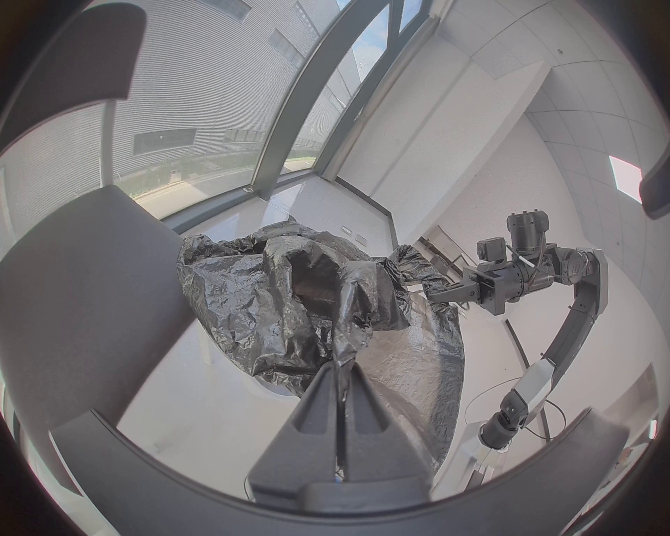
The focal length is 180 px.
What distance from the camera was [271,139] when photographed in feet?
3.424

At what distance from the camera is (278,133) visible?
1018 mm

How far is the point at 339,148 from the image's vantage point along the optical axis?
7.754 ft

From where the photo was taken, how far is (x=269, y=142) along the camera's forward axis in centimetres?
106.0

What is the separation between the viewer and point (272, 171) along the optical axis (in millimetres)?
1173

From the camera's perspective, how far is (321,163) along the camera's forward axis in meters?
2.521

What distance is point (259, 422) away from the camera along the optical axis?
433 mm

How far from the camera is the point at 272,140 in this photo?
41.27 inches

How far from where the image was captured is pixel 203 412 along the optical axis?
36.8 centimetres

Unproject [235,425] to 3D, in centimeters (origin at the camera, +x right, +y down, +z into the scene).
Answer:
(-29.8, 46.6, 39.1)

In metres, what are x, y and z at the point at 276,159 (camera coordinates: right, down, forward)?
(-0.417, -0.777, 1.131)
